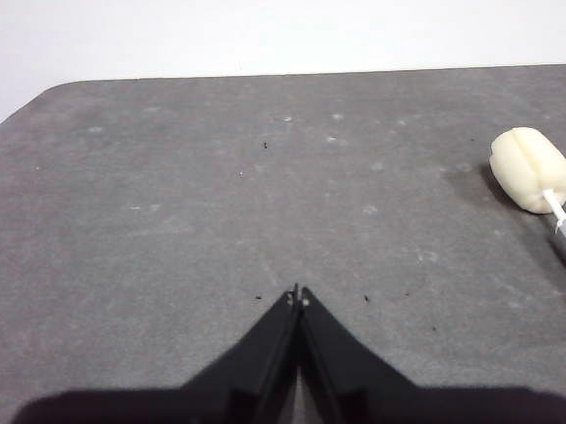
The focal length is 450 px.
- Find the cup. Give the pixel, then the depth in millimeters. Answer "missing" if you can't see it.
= missing
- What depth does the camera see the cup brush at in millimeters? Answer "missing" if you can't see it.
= 354
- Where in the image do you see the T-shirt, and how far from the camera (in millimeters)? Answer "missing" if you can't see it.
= missing
